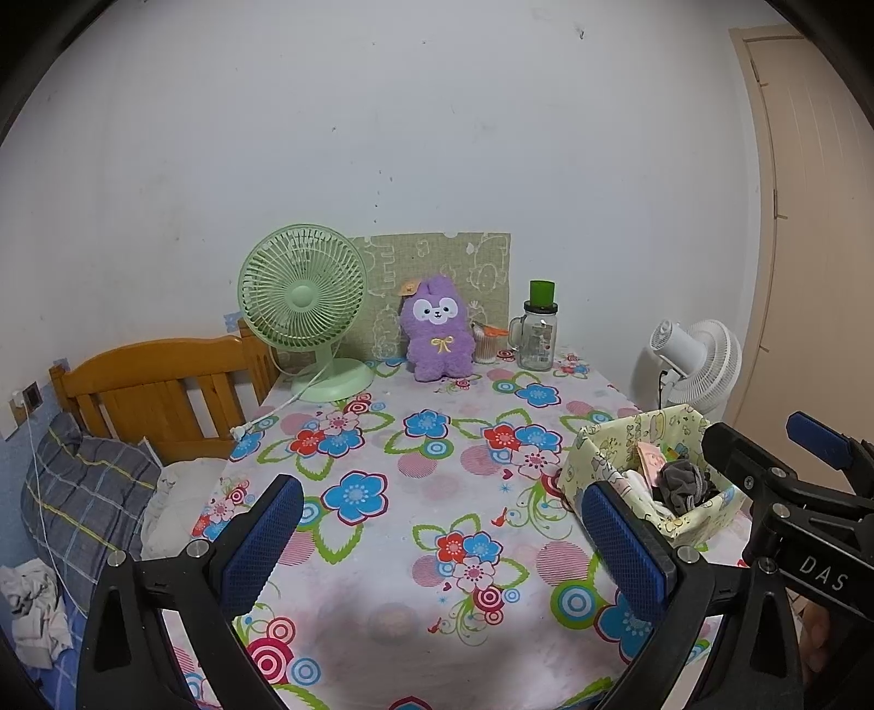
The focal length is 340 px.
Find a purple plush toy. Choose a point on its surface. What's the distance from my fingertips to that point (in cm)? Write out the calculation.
Where the fingertips would meet: pixel (440, 469), depth ~ 13.1 cm
Purple plush toy: pixel (435, 324), depth ~ 65.0 cm
Forward = object depth - fingertip depth = 65.0 - 13.1 = 51.9 cm
Right of the fingertips ~ -1.0 cm
Down from the fingertips ~ -14.7 cm
Total distance = sqrt(forward**2 + right**2 + down**2) = sqrt(51.9**2 + (-1.0)**2 + (-14.7)**2) = 54.0 cm
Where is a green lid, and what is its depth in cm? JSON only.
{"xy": [541, 291], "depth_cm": 63.0}
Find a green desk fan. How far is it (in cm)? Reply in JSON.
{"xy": [301, 287], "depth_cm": 46.3}
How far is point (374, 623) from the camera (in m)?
0.239
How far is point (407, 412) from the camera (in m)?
0.563
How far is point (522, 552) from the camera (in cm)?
30.7
